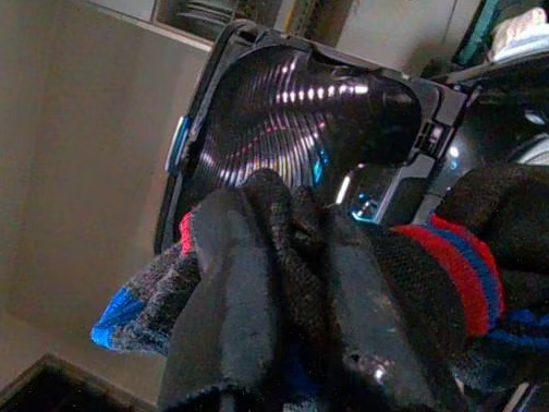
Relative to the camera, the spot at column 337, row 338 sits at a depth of 0.063 m.
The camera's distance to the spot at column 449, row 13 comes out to 1.168 m.
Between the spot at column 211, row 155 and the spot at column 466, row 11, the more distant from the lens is the spot at column 466, row 11.
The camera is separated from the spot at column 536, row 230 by 0.117 m.
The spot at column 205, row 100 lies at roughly 0.755 m from the camera.
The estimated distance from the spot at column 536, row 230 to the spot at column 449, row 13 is 1.234 m.
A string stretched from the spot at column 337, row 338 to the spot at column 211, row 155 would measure 0.732 m.
